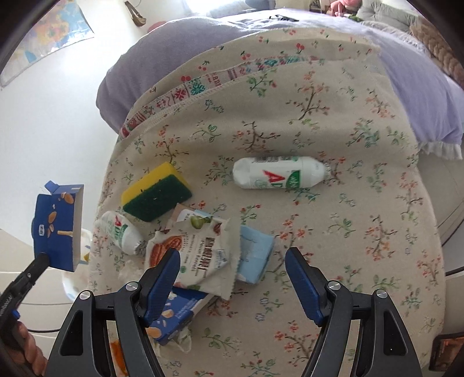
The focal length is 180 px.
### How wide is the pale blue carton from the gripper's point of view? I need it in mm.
27mm

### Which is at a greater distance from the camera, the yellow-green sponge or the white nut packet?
the yellow-green sponge

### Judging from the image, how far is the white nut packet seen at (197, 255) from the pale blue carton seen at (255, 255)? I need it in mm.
54mm

